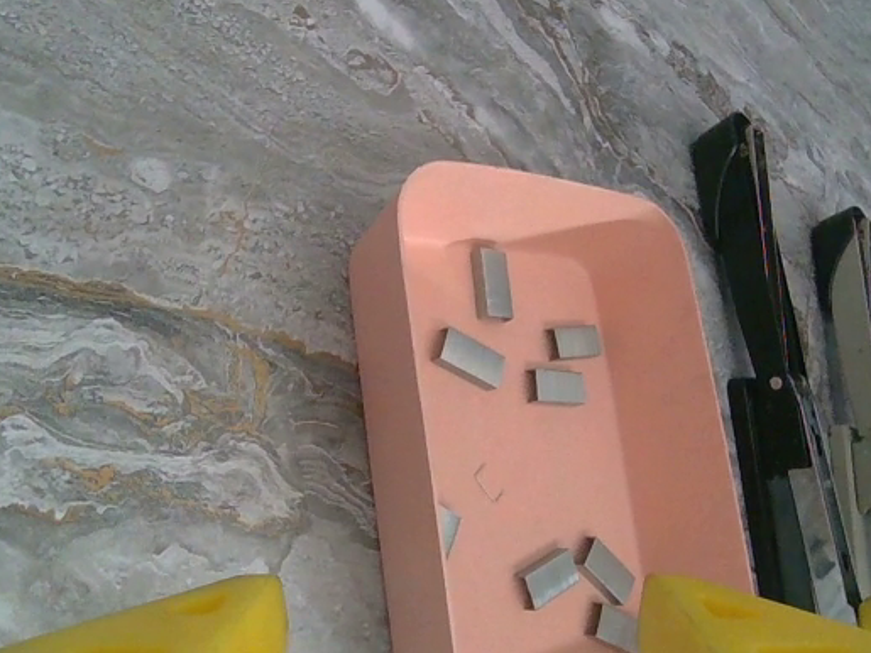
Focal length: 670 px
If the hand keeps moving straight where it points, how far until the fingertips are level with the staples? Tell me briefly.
Around 14.1 cm to go.
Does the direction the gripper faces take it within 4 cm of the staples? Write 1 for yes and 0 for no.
1
